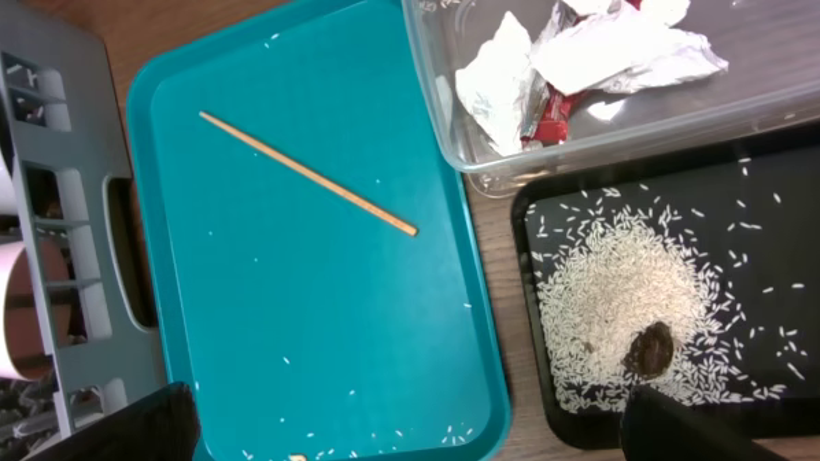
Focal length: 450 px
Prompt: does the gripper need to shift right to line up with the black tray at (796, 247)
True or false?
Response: True.

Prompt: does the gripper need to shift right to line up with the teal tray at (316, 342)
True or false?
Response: False.

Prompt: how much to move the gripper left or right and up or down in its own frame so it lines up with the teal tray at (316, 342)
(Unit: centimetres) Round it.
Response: Left: 8cm and down: 17cm.

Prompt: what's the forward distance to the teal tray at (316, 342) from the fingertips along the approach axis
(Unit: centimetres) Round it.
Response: 25cm.

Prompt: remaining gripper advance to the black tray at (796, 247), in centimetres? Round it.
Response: 20cm.

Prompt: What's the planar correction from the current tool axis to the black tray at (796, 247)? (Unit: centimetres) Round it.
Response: Right: 26cm and down: 5cm.

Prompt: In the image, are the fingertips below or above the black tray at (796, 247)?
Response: Below.

